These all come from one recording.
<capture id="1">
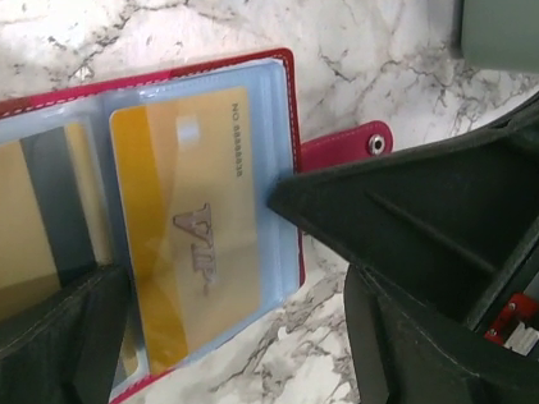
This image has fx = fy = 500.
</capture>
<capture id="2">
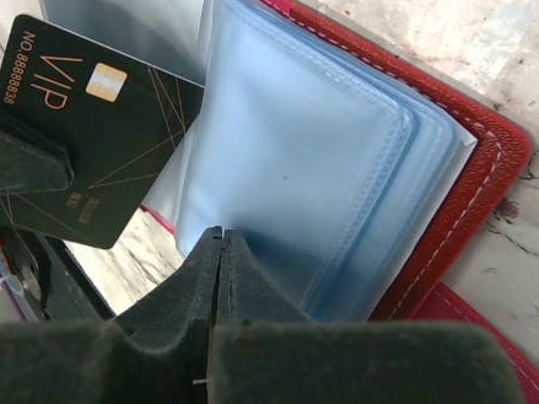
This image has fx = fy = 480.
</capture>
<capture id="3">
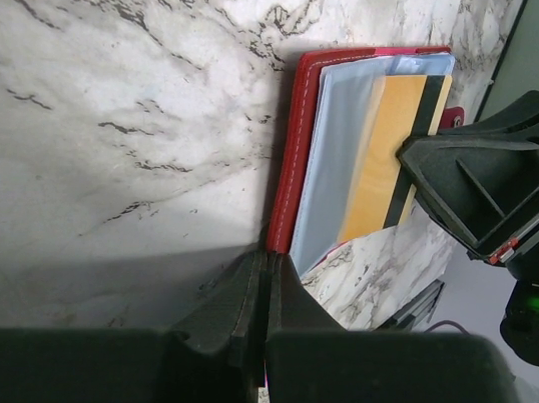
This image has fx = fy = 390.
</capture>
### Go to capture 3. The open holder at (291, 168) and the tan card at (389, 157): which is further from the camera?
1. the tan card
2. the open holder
1

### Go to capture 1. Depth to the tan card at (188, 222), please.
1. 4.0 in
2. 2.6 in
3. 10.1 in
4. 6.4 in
4

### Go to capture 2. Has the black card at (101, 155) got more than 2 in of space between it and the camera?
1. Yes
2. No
1

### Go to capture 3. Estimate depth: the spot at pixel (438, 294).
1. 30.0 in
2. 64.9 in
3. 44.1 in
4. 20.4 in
1

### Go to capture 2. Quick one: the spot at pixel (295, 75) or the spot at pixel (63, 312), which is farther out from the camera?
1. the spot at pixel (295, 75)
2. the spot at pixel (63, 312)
2

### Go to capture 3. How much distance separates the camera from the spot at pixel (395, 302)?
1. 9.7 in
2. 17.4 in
2

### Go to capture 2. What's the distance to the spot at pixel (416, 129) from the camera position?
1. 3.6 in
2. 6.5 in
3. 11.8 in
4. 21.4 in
1

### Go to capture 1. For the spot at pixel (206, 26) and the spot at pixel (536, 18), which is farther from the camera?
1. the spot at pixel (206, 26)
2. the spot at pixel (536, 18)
2

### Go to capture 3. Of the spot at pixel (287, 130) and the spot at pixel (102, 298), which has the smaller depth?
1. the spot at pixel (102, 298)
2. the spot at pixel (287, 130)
1

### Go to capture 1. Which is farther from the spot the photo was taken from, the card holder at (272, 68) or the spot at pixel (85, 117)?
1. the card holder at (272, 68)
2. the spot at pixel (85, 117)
1

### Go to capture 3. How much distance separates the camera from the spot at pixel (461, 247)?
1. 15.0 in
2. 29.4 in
2

